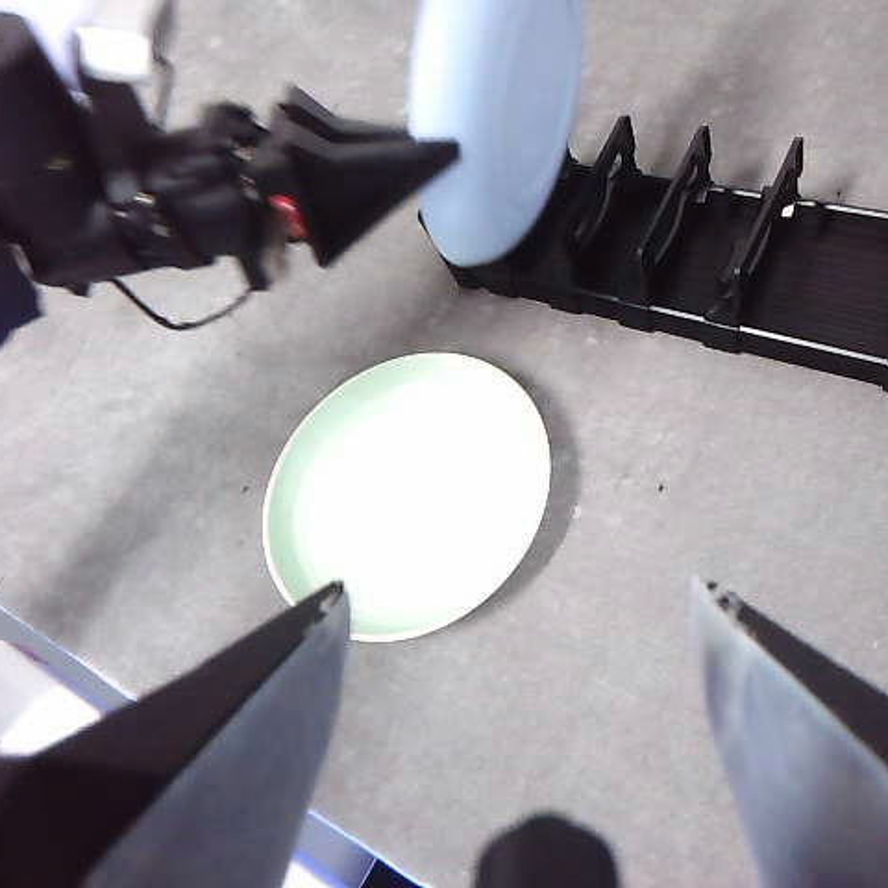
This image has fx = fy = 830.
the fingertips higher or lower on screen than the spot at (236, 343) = lower
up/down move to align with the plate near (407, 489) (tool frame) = down by 0.161 meters
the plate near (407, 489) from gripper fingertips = 0.446 meters
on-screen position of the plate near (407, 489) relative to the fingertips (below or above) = above
